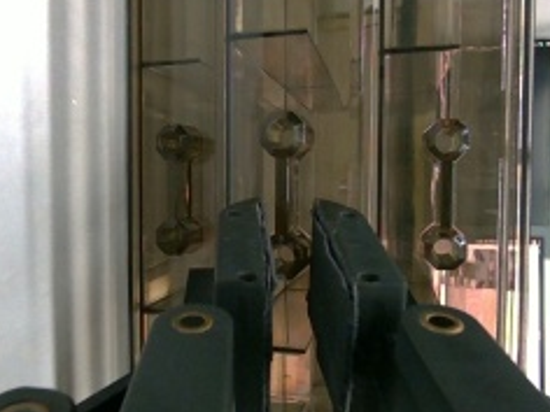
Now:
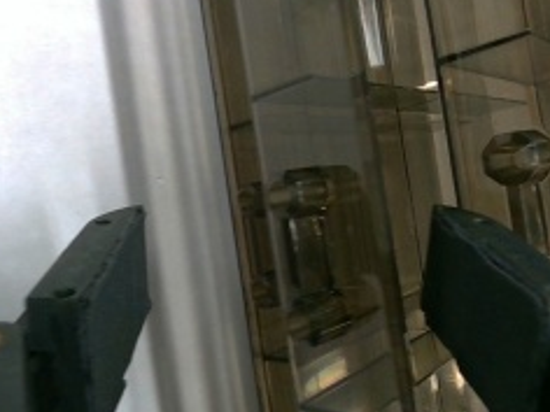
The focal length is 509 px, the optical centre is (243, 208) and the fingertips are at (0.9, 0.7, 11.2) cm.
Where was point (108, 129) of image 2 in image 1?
[43, 47]
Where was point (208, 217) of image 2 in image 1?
[110, 148]
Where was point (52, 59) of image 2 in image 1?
out of view
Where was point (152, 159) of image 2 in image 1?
[72, 78]
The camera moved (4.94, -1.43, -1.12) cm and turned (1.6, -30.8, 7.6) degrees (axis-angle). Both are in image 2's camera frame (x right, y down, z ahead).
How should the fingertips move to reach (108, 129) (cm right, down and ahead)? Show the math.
In image 1: (43, 47)
Lens distortion: small
With the camera's turn undone = (43, 47) rotated by (-1.6, 30.8, -7.6) degrees = (309, 81)
Disparity in x = 309 - 108 = 201 px
Pixels from centre = 309 - 243 = 66 px
Depth = (focal length * move right - pixels from centre * move ahead) / disparity = (509 * 4.94 - 66 * (-1.12)) / 201 = (2514.46 - (-73.92)) / 201 = 2588.38 / 201 = 12.9 cm
Right of the camera = (x - centre x) * depth / focal length = (108 - 243) * 12.9 / 509 = -3.4 cm
Down from the camera = (y - centre y) * depth / focal length = (129 - 208) * 12.9 / 509 = -2.0 cm
Offset = (right, down, depth) - fingertips = (-3.4, -2.0, 12.9) - (0.9, 0.7, 11.2) = (-4.3, -2.7, 1.7) cm
Between the fingers? no
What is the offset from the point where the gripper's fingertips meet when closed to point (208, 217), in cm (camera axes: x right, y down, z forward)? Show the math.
In image 1: (110, 148)
Lens distortion: small
With the camera's turn undone = (110, 148) rotated by (-1.6, 30.8, -7.6) degrees = (384, 162)
Disparity in x = 384 - 208 = 176 px
Pixels from centre = 384 - 243 = 141 px
Depth = (focal length * move right - pixels from centre * move ahead) / disparity = (509 * 4.94 - 141 * (-1.12)) / 176 = (2514.46 - (-157.92)) / 176 = 2672.38 / 176 = 15.2 cm
Right of the camera = (x - centre x) * depth / focal length = (208 - 243) * 15.2 / 509 = -1.0 cm
Down from the camera = (y - centre y) * depth / focal length = (217 - 208) * 15.2 / 509 = 0.3 cm
Offset = (right, down, depth) - fingertips = (-1.0, 0.3, 15.2) - (0.9, 0.7, 11.2) = (-1.9, -0.4, 4.0) cm
Between the fingers? no
